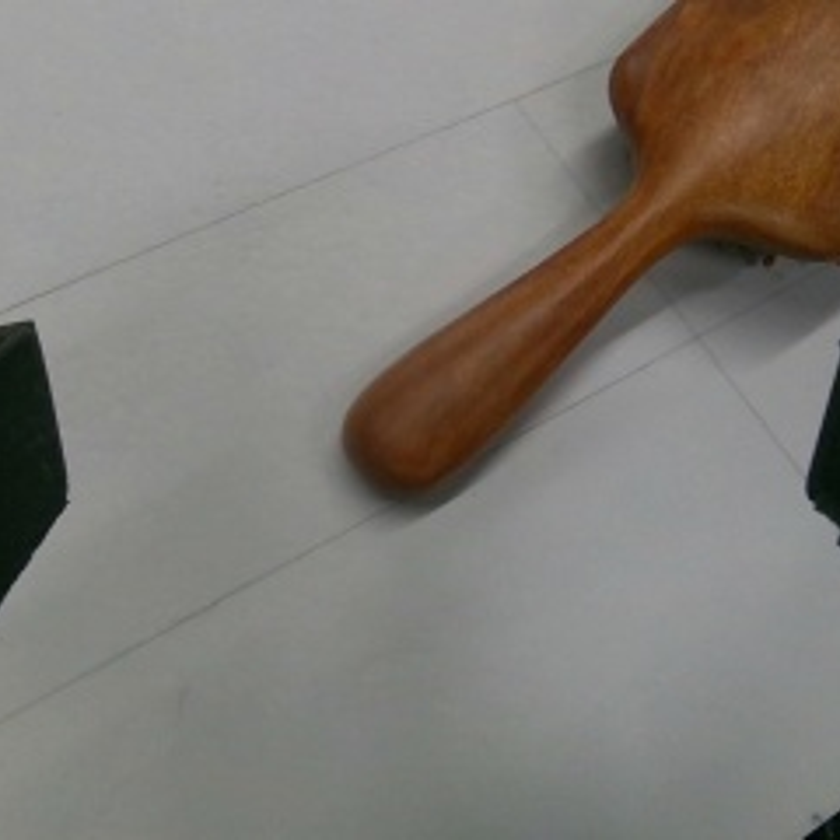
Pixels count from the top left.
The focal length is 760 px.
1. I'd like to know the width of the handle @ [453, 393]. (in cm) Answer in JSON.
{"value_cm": 2.3}
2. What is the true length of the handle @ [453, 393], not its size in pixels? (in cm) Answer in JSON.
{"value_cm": 9.8}
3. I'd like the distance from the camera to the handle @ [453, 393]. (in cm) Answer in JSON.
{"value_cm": 17.6}
